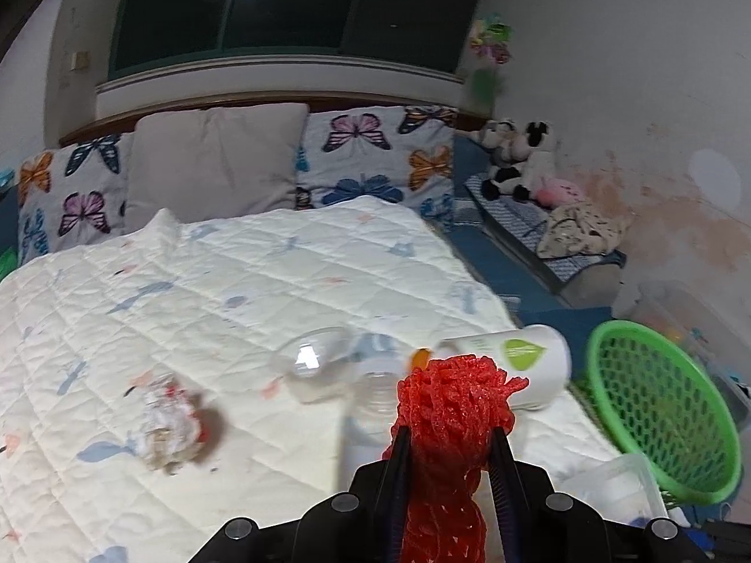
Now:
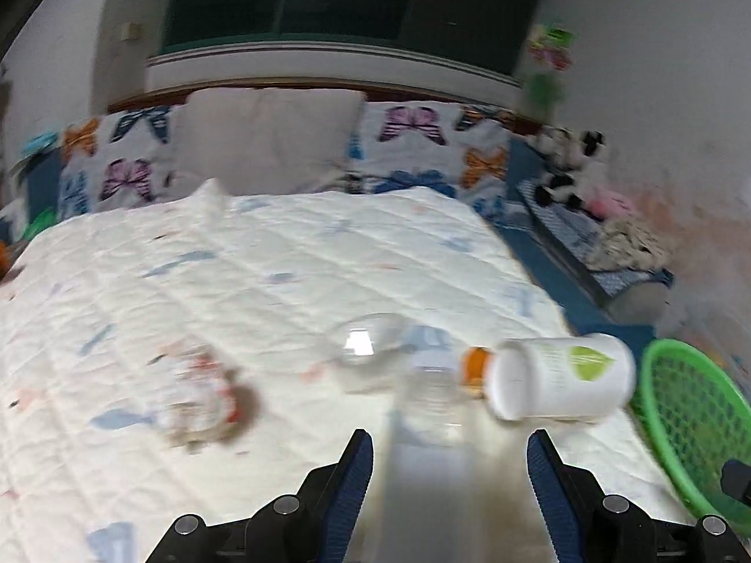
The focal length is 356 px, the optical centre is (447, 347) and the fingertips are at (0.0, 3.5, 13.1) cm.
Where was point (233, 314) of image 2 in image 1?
[195, 341]
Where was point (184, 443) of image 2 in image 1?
[162, 466]
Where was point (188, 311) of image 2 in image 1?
[153, 342]
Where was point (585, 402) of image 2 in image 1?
[524, 391]
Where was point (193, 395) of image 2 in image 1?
[165, 421]
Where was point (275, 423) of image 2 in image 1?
[240, 439]
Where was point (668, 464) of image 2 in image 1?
[623, 442]
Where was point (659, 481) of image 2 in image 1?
[613, 459]
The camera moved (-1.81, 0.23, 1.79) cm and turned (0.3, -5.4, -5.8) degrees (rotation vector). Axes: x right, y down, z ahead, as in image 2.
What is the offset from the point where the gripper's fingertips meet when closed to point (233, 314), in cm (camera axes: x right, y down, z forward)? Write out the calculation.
Match in image 1: (195, 341)
Lens distortion: too large to triangulate
Depth ≈ 26.3 cm
Right of the camera ≈ -18.2 cm
Down from the camera ≈ -2.8 cm
Offset = (right, down, depth) - fingertips = (-18.2, -2.8, 26.3) - (0.0, 3.5, 13.1) = (-18.2, -6.3, 13.2) cm
If I closed now, would that point be between the fingertips? no
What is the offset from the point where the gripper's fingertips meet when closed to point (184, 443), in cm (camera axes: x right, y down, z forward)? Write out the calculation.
Match in image 1: (162, 466)
Lens distortion: too large to triangulate
Depth ≈ 17.5 cm
Right of the camera ≈ -16.8 cm
Down from the camera ≈ 6.1 cm
Offset = (right, down, depth) - fingertips = (-16.8, 6.1, 17.5) - (0.0, 3.5, 13.1) = (-16.8, 2.6, 4.4) cm
If I closed now, would that point be between the fingertips? no
